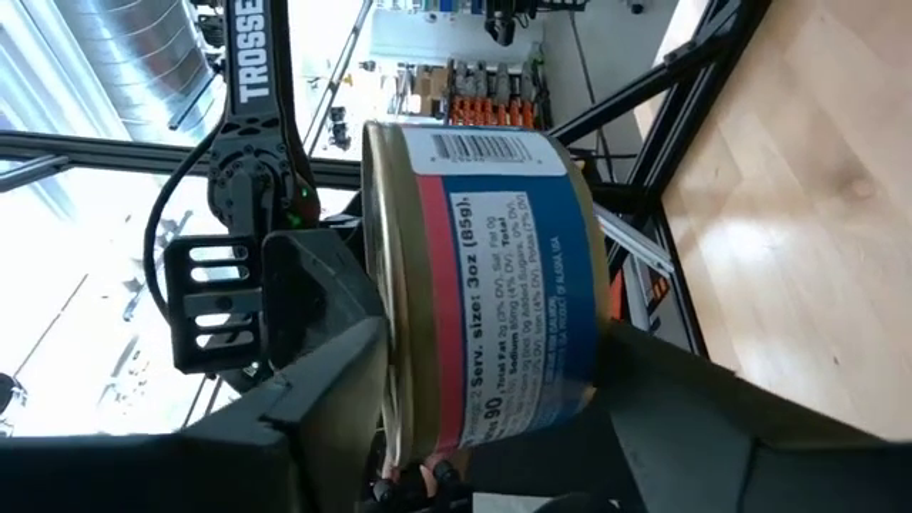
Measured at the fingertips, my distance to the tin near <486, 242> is 2.7 centimetres.
